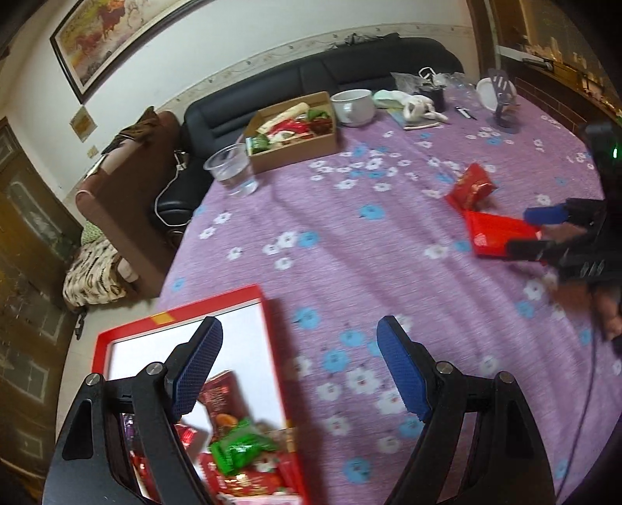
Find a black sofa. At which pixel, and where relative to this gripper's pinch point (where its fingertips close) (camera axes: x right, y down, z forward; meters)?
(311, 77), offset (0.068, -1.027, 0.941)

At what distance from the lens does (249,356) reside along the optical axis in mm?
199

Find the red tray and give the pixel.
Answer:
(272,342)

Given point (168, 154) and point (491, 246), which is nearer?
point (491, 246)

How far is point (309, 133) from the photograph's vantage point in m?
0.432

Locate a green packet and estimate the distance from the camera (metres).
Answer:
(241, 446), 0.117 metres

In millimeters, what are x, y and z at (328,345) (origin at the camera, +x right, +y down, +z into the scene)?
(24, 76, 191)

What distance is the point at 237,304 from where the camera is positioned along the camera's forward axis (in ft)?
0.754

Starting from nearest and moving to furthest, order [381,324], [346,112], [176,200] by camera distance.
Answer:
[381,324] < [346,112] < [176,200]

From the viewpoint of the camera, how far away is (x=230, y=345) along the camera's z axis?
211 mm

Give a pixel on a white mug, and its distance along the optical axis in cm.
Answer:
(353, 106), 37.7 cm

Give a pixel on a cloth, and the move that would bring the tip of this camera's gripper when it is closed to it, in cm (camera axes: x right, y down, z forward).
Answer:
[416,104], offset (21.7, -31.4, 21.1)

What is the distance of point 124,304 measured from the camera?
153.4 cm

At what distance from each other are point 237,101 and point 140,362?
1431 mm

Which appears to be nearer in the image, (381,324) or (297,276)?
(381,324)

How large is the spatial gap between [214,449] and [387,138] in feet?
1.540

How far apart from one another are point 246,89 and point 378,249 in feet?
4.613

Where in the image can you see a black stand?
(503, 101)

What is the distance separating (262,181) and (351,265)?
0.778ft

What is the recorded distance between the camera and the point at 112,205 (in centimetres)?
88.9

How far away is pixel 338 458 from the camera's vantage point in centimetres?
12.6

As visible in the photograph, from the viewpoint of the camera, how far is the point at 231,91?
1182mm

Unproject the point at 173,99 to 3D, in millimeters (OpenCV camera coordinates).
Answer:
(-916, -1133, 1298)
